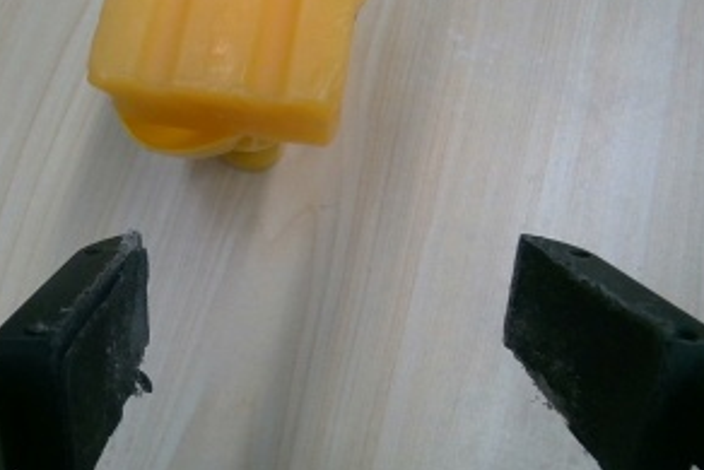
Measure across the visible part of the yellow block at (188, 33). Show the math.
Actual span ≈ 7.0 cm
Edge pixels: (99, 16), (348, 64)
Apparent span = √((348 − 99)² + (64 − 16)²) = 254 px
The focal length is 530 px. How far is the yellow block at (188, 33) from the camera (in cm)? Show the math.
Depth = focal length × actual span / apparent span = 530 × 7.0 / 254 = 14.6 cm
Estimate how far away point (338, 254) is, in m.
0.212
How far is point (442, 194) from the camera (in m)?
0.213
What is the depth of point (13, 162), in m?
0.236
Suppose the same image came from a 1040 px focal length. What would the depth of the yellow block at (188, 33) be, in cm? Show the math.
Depth = focal length × actual span / apparent span = 1040 × 7.0 / 254 = 28.7 cm
